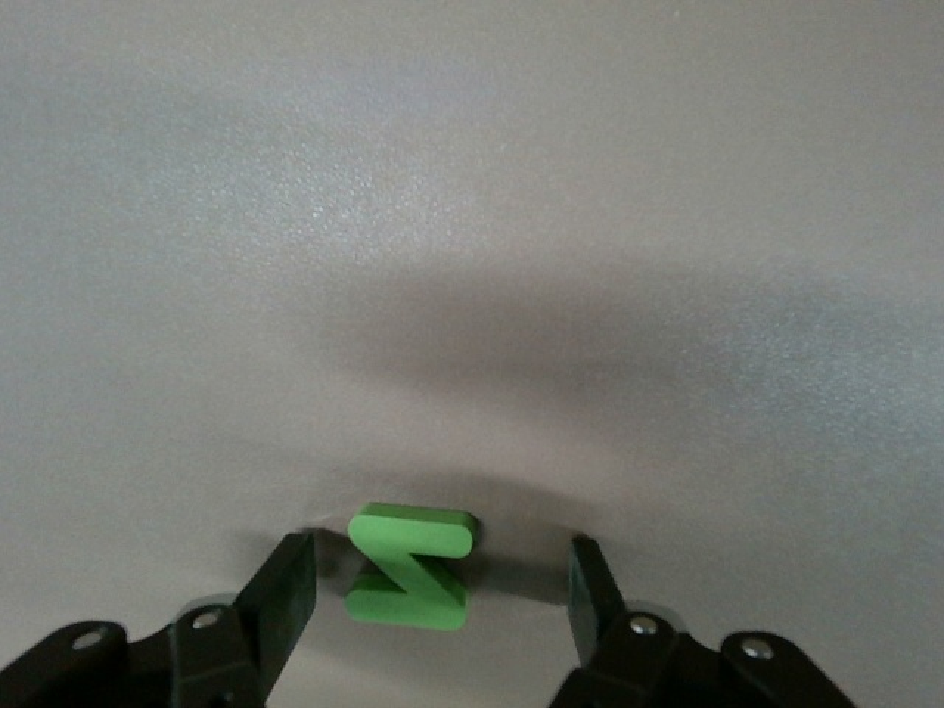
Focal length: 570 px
> Gripper-frame vertical error to the green Z-shaped letter at pixel [410, 568]? In centimetres, please.
1.1cm up
> How far do I shift left or right to line up with the green Z-shaped letter at pixel [410, 568]? In centimetres, please.
0.6cm to the left
